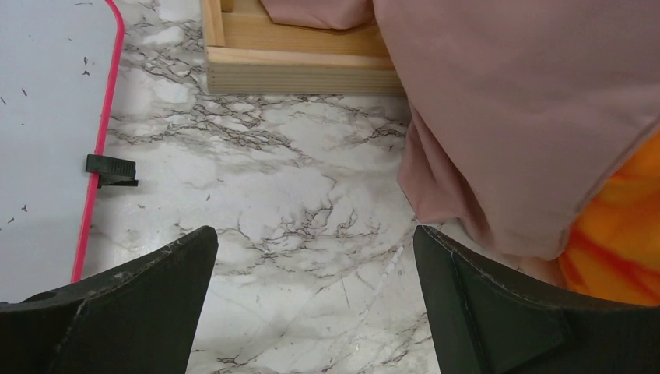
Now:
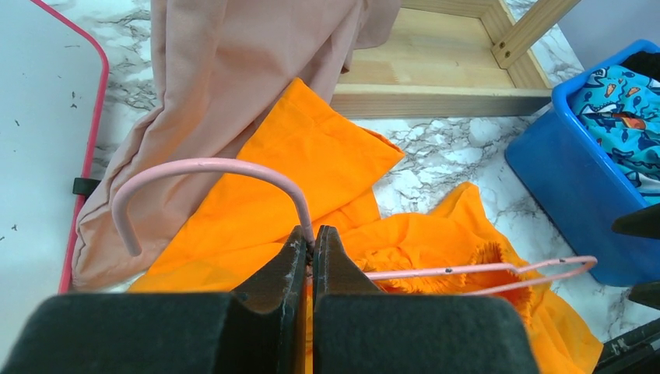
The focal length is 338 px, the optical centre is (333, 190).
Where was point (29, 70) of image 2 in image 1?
[35, 31]
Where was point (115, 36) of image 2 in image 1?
out of view
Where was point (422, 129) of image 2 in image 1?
hidden
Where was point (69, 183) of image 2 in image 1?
[82, 160]
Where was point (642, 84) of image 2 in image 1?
out of view
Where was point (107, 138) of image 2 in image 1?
[123, 107]
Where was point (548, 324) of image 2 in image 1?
hidden
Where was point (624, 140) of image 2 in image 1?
out of view
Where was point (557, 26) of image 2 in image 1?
out of view
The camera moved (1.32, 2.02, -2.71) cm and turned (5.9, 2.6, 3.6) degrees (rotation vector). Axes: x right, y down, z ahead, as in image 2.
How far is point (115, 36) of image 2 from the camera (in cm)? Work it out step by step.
Same point in image 1: out of view, so can't triangulate
Estimated depth ≈ 37.6 cm
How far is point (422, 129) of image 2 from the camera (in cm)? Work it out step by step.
Same point in image 1: hidden, so can't triangulate
Estimated depth ≈ 48.7 cm
